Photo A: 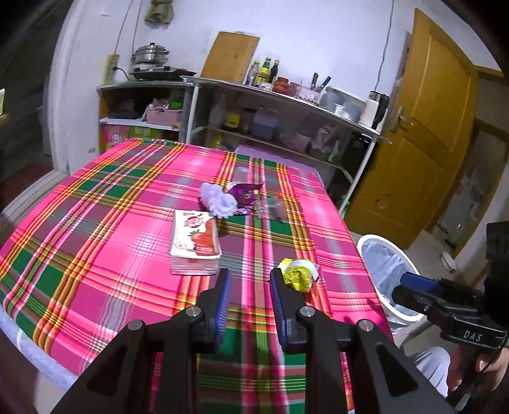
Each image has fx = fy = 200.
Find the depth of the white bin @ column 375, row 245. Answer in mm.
428 mm
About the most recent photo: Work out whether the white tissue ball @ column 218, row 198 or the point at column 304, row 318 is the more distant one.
The white tissue ball @ column 218, row 198
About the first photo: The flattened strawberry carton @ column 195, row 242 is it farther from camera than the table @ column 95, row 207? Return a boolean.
False
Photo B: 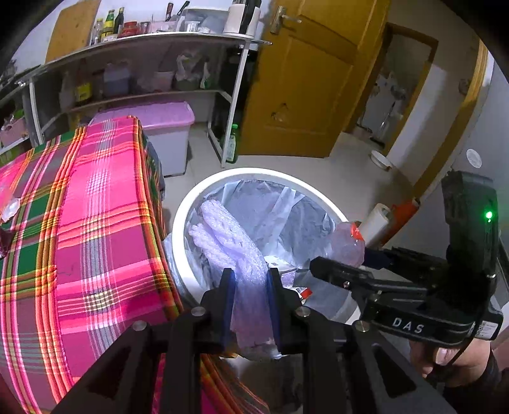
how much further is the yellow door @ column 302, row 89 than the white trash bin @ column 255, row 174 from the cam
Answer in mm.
663 mm
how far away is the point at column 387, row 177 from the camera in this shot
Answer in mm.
1701 mm
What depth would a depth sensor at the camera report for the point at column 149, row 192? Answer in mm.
201 mm
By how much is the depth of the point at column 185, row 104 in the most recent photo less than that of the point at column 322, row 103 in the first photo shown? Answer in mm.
264 mm
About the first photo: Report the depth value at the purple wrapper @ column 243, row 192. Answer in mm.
282 mm
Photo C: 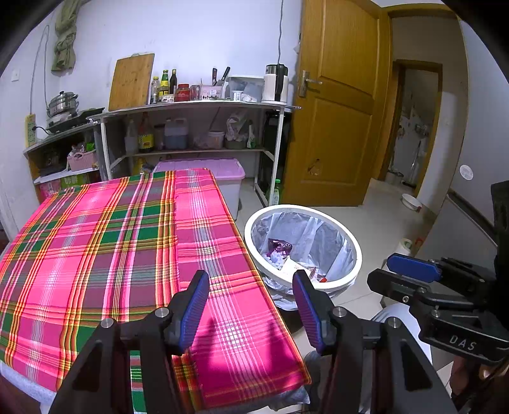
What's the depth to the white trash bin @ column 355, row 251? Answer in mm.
357 mm
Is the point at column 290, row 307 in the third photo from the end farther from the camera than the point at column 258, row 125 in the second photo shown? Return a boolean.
False
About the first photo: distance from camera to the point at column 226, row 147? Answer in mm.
1303 mm
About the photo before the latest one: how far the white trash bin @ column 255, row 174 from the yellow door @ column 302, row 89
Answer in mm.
1028 mm
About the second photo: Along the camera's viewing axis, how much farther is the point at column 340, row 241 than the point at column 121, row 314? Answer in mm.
72 mm
